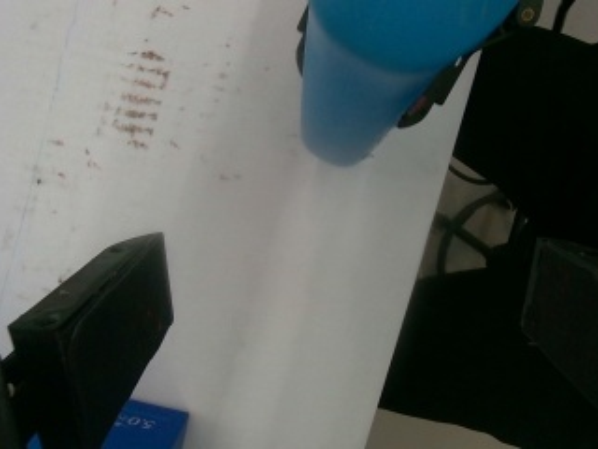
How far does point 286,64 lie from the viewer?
323 millimetres

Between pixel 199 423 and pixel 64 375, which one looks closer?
pixel 64 375

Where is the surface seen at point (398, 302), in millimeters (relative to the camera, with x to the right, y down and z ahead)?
(82, 64, 332)

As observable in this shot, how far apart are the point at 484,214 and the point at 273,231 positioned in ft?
3.107

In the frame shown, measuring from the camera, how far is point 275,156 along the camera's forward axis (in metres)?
0.325

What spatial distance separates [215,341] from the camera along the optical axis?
321mm

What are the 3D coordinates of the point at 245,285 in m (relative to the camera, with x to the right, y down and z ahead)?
(-0.042, 0.048, 0.323)

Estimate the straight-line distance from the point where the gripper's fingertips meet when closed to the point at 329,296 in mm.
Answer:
221

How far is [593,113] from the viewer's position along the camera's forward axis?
411mm

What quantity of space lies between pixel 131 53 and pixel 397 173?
0.227 meters

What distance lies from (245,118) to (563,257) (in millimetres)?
274

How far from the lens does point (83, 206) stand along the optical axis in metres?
0.311

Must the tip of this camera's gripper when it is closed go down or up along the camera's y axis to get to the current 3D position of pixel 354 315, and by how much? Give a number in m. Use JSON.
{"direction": "down", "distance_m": 0.066}

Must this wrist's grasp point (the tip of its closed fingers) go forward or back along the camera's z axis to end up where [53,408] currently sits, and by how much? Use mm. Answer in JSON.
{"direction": "back", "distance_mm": 50}

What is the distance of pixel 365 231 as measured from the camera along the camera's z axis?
1.083 feet

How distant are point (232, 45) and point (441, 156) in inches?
7.51

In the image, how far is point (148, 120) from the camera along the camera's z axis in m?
0.314

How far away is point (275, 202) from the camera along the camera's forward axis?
325 mm

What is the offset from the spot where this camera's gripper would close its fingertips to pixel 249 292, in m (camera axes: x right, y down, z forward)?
(-0.050, 0.047, 0.210)

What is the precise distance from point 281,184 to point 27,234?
0.640 ft

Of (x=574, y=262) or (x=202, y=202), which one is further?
(x=202, y=202)

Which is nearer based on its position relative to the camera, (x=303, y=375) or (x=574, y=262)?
(x=574, y=262)

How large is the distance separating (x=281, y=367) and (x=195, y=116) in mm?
210

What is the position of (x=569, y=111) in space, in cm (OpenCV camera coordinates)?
(28.5, -11.9, 42.2)

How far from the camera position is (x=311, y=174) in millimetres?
327
